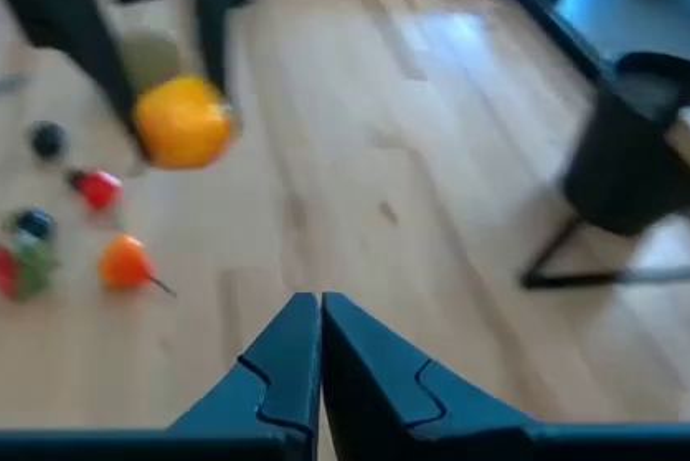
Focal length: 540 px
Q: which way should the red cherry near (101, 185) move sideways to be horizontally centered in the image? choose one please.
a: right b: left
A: a
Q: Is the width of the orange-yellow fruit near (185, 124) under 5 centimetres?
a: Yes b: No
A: a
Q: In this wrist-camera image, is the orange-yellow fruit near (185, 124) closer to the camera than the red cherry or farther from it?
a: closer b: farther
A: a
